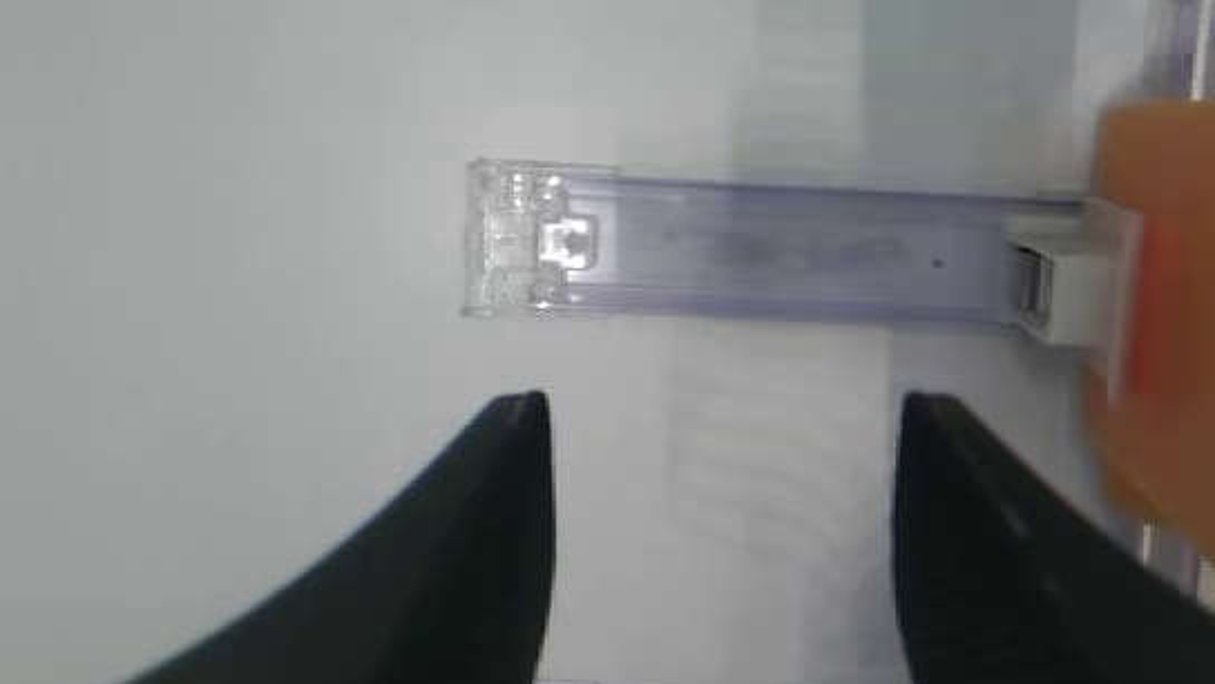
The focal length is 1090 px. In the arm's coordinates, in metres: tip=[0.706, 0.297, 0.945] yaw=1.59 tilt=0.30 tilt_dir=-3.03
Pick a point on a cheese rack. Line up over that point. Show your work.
Cheese rack: at (760, 247)
Going straight down, the gripper lands at: (734, 244)
Gap right in the picture ≈ 0.007 m
Gap up in the picture ≈ -0.001 m
Picture right, in the arm's axes = (cos(yaw), sin(yaw)) = (cos(1.59), sin(1.59)) = (-0.019, 1.000)
Picture up, in the arm's axes = (-sin(yaw), cos(yaw)) = (-1.000, -0.019)
Move = gap right × picture right + gap up × picture up = 0.007 × (-0.019, 1.000) + (-0.001) × (-1.000, -0.019) = (0.001, 0.007) m
Goal = tip + move = (0.706, 0.297) + (0.001, 0.007) = (0.707, 0.304) m
Distance to move = √(0.001² + 0.007²) = 0.007 m
Already lined up (within 0.02 m)? 0.007 < 0.02, so yes
